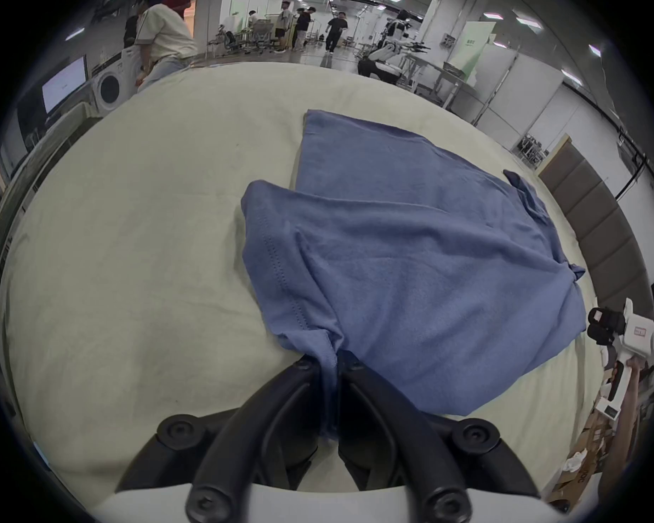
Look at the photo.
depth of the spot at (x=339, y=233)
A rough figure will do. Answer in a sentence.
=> The spot at (x=339, y=233) appears at a camera distance of 161 millimeters.
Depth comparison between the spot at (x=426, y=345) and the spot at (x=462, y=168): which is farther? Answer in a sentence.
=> Measured from the camera, the farther of the spot at (x=426, y=345) and the spot at (x=462, y=168) is the spot at (x=462, y=168).
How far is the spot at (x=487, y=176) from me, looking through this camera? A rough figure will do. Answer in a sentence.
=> From the lens, the spot at (x=487, y=176) is about 282 millimeters away.
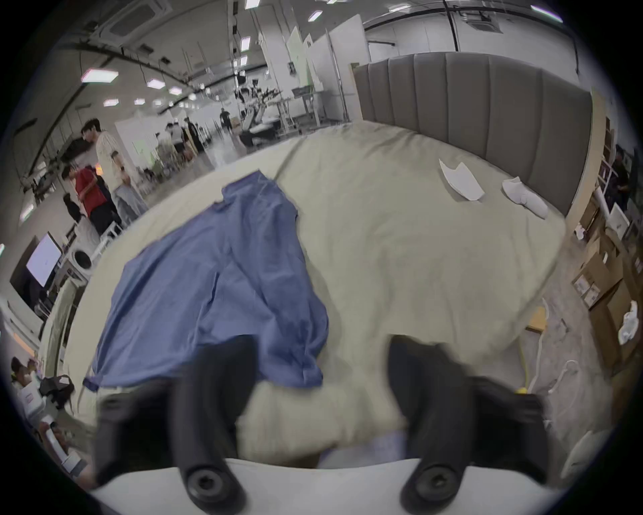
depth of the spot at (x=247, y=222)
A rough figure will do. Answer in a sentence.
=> The spot at (x=247, y=222) appears at a camera distance of 379 millimeters.
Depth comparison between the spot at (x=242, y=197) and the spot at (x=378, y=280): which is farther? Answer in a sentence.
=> Measured from the camera, the farther of the spot at (x=242, y=197) and the spot at (x=378, y=280) is the spot at (x=242, y=197).
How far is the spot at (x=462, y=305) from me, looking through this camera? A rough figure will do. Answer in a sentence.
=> From the lens, the spot at (x=462, y=305) is about 186 millimeters away.
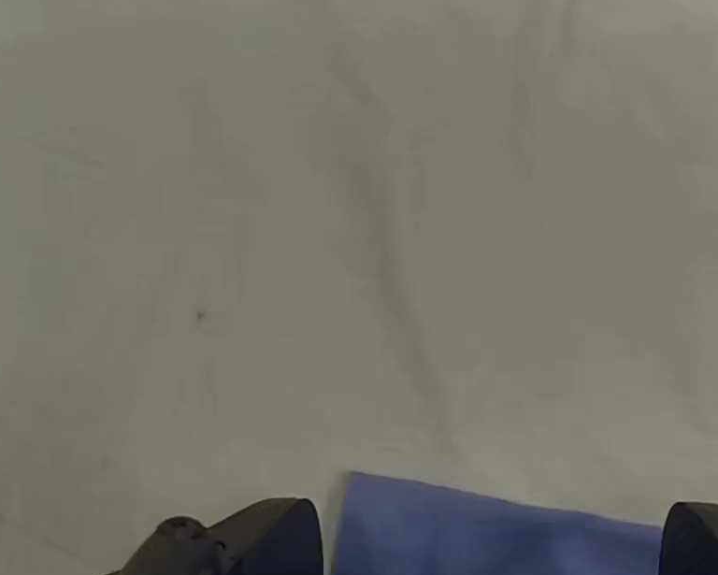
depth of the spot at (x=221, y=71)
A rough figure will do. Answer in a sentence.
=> The spot at (x=221, y=71) appears at a camera distance of 191 millimeters.
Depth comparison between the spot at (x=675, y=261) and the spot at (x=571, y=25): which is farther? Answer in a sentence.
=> Measured from the camera, the farther of the spot at (x=675, y=261) and the spot at (x=571, y=25) is the spot at (x=571, y=25).
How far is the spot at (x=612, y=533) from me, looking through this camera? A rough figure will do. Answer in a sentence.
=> From the lens, the spot at (x=612, y=533) is about 118 millimeters away.
